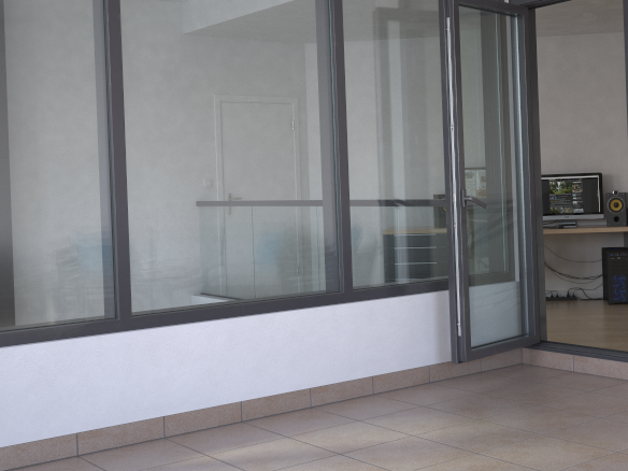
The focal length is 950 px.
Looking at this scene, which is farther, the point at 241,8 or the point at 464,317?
the point at 464,317

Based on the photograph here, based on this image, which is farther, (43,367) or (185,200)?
(185,200)

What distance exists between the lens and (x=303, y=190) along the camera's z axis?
4916 millimetres

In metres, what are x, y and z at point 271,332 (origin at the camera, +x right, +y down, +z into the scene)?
(-0.21, 0.48, 4.75)

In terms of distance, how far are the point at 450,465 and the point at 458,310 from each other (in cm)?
148

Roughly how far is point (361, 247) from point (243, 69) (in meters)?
1.15

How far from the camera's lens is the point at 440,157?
17.9 ft

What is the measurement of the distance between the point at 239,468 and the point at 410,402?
1267mm

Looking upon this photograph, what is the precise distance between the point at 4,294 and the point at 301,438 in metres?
1.41

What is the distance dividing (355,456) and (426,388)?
1316mm

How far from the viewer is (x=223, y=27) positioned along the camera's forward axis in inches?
183

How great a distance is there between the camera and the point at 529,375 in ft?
17.7

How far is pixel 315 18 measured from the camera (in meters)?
4.94

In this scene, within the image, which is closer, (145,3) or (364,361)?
(145,3)

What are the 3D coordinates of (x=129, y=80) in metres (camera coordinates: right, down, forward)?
(-0.83, -0.70, 4.37)

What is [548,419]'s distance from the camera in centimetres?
437

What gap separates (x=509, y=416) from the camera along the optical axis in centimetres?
447

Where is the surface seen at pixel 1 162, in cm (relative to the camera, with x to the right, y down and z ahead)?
(-129, -30, 407)

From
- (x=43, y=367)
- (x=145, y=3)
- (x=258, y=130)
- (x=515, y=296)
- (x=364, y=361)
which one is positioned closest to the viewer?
(x=43, y=367)

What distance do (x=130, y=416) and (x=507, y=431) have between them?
5.47 ft

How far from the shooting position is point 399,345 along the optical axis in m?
5.21

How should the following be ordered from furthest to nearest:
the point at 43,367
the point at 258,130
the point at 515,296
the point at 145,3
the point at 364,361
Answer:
the point at 515,296, the point at 364,361, the point at 258,130, the point at 145,3, the point at 43,367

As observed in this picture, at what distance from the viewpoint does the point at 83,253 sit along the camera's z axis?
168 inches
